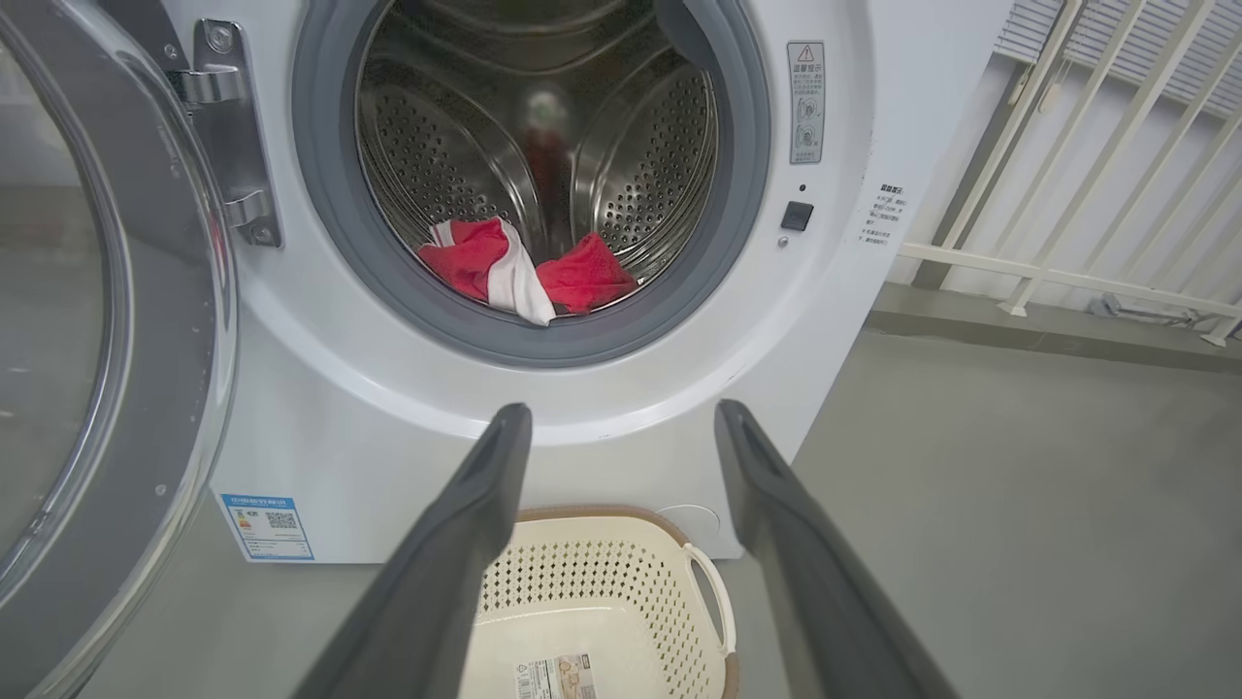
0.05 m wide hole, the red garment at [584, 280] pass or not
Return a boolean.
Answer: False
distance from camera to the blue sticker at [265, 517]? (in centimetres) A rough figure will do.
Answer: 47 cm.
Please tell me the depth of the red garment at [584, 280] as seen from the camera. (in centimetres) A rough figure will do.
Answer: 46 cm.
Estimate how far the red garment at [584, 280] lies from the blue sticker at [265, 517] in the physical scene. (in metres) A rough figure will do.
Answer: 0.40 m.
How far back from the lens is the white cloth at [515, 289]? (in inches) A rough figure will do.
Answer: 18 in.
